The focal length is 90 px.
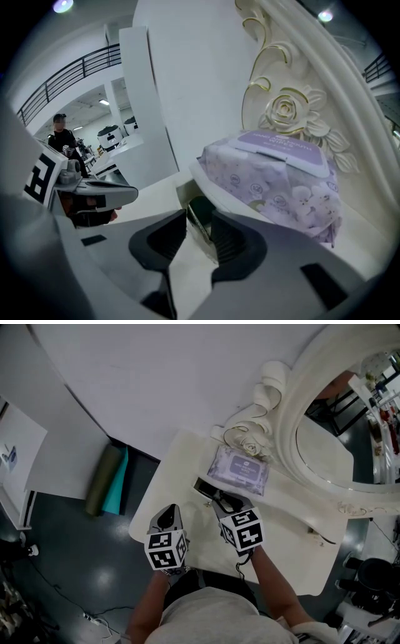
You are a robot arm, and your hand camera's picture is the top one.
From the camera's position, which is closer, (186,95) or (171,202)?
(171,202)

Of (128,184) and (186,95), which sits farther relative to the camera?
(128,184)

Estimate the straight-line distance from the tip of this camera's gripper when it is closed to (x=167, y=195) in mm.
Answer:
165

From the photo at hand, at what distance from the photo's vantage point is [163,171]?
3.413 ft

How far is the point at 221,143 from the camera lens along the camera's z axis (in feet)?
0.36

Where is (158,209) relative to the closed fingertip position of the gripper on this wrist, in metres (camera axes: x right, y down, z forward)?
(-0.097, 0.060, 0.106)

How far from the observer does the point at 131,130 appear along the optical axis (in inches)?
68.22

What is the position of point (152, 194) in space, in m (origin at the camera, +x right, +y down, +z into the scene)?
(-0.140, 0.091, 0.256)

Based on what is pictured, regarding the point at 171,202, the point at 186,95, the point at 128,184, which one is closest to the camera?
the point at 171,202

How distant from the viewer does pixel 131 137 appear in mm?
1171

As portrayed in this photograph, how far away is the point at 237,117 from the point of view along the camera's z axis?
21.3 cm

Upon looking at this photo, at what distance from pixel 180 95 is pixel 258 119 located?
41.8 centimetres

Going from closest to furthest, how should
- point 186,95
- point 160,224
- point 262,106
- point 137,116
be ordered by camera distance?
point 160,224, point 262,106, point 186,95, point 137,116

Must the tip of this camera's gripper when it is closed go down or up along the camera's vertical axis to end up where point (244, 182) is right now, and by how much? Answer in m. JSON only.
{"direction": "up", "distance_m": 0.034}

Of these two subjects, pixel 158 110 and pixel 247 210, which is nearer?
pixel 247 210

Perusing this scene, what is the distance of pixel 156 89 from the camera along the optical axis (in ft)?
2.12

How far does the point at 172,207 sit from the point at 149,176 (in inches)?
35.36

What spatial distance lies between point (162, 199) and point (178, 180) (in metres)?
0.10

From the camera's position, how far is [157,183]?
0.29 meters

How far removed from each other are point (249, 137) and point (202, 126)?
0.961 feet

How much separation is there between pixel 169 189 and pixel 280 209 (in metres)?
0.26

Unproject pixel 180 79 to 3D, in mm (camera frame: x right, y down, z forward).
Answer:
(-85, -378, 335)

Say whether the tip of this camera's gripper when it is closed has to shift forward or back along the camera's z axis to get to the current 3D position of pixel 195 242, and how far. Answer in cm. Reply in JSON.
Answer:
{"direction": "forward", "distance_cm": 3.5}

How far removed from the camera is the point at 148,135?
79.9cm

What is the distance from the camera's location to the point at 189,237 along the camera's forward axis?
15.1 cm

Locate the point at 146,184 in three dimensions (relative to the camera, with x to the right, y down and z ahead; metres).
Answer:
(-0.613, 0.238, 0.987)
